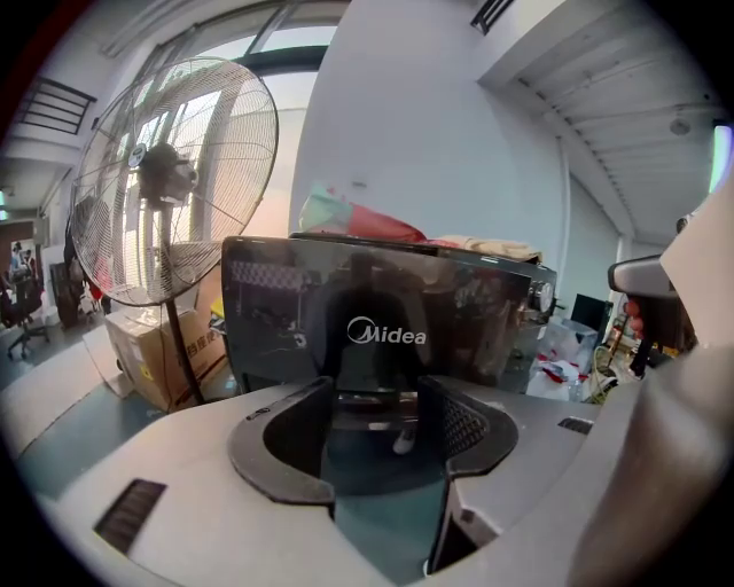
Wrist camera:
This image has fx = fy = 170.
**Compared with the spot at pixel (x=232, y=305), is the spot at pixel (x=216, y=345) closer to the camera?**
no

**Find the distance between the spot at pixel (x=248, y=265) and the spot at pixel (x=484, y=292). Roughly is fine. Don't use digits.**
thirteen centimetres

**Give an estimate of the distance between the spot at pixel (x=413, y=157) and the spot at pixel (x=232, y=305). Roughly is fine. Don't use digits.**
one hundred eighteen centimetres

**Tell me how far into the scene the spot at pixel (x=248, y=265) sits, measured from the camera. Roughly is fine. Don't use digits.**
eight centimetres

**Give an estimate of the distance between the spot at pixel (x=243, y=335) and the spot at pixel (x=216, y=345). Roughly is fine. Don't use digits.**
one hundred twenty-three centimetres

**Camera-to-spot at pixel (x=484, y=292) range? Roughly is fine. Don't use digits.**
nine centimetres

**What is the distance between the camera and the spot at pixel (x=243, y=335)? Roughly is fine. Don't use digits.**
eight centimetres

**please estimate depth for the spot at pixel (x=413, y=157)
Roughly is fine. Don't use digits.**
eighty-seven centimetres

